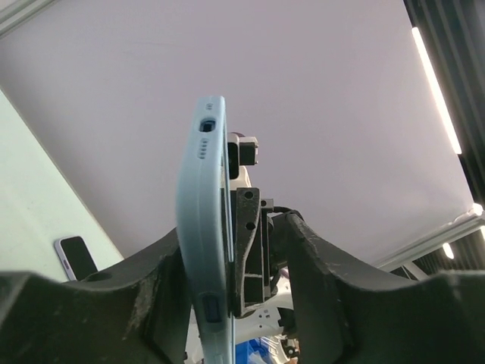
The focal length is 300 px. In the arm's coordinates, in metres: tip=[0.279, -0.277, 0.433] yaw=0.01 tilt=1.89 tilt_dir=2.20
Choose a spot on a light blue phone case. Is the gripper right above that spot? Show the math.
Light blue phone case: at (201, 180)
Spot straight below the gripper: left of the image
Offset right in the image ≈ -0.033 m, after correcting for the viewing angle (in raw pixels, the point is right of the landing spot)
Offset up in the image ≈ -0.066 m
Image right, in the arm's axes = (cos(yaw), sin(yaw)) = (cos(0.01), sin(0.01)) = (1.000, 0.010)
Image up, in the arm's axes = (-sin(yaw), cos(yaw)) = (-0.010, 1.000)
Move = offset right * image right + offset up * image up = -0.033 * (1.000, 0.010) + (-0.066) * (-0.010, 1.000) = (-0.032, -0.066) m
Target = tip + move = (0.279, -0.277) + (-0.032, -0.066) = (0.247, -0.343) m
Distance to move = sqrt((-0.032)^2 + (-0.066)^2) = 0.073 m
Lined up (within 0.02 m)? 0.073 >= 0.02, so no
